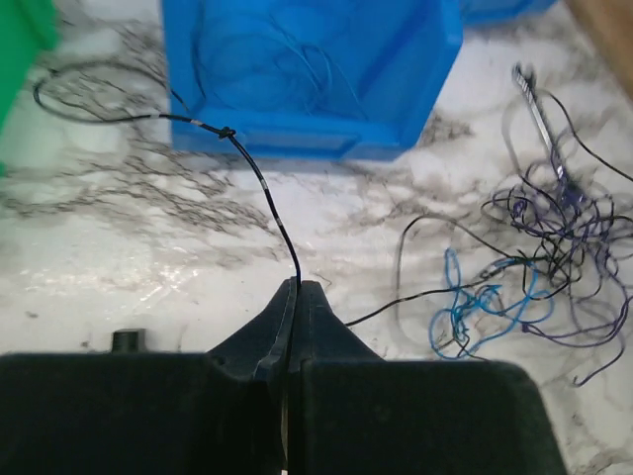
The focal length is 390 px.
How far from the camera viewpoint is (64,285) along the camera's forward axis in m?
0.228

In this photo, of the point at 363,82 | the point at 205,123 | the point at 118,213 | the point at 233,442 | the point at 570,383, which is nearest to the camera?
the point at 233,442

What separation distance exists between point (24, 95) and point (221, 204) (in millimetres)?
135

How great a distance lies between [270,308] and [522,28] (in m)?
0.422

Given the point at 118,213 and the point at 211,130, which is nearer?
the point at 211,130

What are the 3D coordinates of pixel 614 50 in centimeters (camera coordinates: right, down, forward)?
(31.3, -20.3, 40.6)

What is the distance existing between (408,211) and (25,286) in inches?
10.31

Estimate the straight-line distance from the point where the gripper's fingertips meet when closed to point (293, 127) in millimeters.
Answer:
119

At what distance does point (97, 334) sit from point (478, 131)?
33.6 cm

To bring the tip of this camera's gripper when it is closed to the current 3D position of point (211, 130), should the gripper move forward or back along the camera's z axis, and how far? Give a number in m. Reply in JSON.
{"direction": "forward", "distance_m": 0.064}

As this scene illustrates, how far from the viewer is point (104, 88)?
0.252 metres

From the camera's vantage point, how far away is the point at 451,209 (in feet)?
1.059

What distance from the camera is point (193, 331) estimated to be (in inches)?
9.67

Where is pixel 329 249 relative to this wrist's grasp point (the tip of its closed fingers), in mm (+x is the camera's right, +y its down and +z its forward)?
(14, -13, 134)

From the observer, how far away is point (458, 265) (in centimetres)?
31.6

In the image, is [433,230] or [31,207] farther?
[433,230]

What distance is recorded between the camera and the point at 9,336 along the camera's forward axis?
0.215 metres

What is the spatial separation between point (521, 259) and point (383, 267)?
136 millimetres

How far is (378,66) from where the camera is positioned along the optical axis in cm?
27.4

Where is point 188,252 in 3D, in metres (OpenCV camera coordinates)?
(-0.085, 0.007, 0.252)

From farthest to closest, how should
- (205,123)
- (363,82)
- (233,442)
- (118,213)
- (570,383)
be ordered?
1. (570,383)
2. (363,82)
3. (118,213)
4. (205,123)
5. (233,442)

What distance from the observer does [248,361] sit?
7.3 cm

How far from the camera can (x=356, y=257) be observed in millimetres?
289

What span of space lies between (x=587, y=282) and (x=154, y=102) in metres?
0.397

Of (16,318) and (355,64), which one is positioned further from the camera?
(355,64)

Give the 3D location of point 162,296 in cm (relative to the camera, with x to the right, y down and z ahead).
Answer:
(-9.9, 3.4, 24.3)

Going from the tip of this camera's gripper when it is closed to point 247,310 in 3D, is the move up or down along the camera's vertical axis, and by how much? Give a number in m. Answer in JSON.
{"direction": "down", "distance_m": 0.026}
